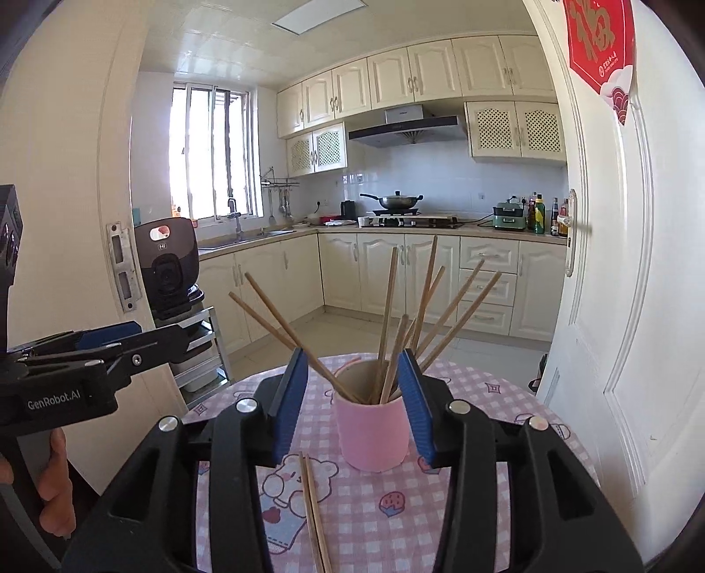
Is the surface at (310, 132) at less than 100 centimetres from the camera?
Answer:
no
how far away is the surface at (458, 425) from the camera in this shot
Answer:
about 7 centimetres
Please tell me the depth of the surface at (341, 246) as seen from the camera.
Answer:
about 219 centimetres
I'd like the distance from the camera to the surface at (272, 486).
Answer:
about 23 centimetres
